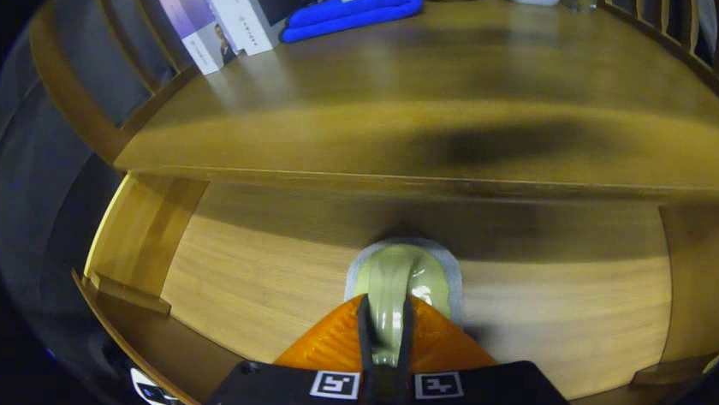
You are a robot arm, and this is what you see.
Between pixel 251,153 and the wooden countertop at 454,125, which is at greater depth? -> The farther one is pixel 251,153.
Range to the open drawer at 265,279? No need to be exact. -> Approximately 234 millimeters.
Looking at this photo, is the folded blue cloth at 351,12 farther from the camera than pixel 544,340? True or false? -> true
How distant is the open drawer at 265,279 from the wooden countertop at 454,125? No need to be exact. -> Just about 213 millimeters.
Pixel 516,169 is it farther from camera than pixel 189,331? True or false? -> false
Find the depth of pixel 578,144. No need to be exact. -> It's 75 millimeters away.
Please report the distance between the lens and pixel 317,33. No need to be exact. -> The depth is 212 millimeters.
